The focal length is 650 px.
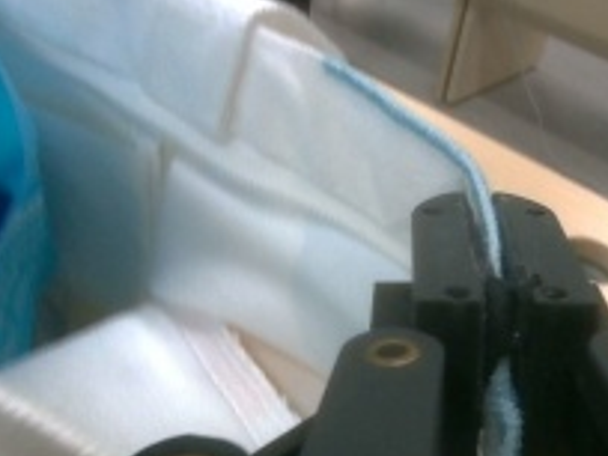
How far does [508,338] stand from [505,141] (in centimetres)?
196.5

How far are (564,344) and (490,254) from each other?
0.020m

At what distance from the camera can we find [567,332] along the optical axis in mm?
74

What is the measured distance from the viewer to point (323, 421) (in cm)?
6.1

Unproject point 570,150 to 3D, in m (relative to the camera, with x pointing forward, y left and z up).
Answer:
(1.933, -0.842, 0.245)

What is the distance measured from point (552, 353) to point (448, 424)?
16 mm

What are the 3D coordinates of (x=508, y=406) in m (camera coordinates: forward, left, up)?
(0.080, -0.026, -0.023)

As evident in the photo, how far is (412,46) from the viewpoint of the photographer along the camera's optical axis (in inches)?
92.60

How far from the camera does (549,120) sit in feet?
6.763

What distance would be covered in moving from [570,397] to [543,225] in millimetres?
31

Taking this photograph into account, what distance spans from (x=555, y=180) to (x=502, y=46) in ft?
5.660

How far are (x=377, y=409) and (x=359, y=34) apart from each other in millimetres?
2437

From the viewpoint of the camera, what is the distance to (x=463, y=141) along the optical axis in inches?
21.14

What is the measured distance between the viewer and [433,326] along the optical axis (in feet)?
0.261

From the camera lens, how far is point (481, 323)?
79 millimetres

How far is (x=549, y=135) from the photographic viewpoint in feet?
6.540

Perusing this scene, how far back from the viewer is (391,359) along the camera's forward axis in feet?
0.237

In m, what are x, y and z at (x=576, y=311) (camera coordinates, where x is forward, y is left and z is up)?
(0.074, -0.033, -0.010)
